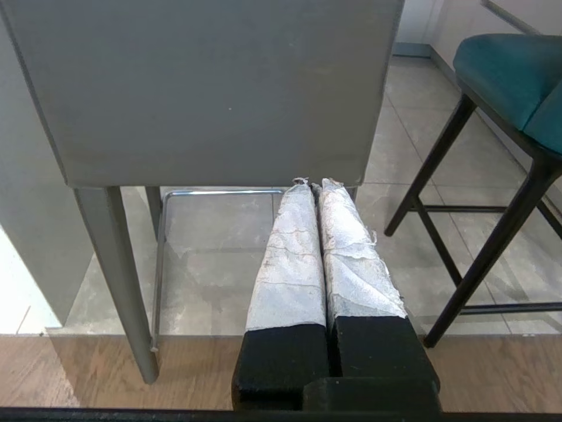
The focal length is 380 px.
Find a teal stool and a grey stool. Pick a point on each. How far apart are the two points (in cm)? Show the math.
Teal stool: pixel (561, 88), depth ≈ 53.2 cm
Grey stool: pixel (199, 92), depth ≈ 39.4 cm
Gap in the image plane ≈ 48.0 cm
Depth gap = 53.2 - 39.4 = 13.8 cm
Straight-line distance = √(gap in the image plane² + depth gap²) = √(48.0² + 13.8²) = 49.9 cm
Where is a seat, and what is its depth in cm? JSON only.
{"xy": [511, 66], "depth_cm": 64.3}
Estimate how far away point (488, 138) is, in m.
1.61
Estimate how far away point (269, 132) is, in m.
0.44
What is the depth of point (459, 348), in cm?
90.8
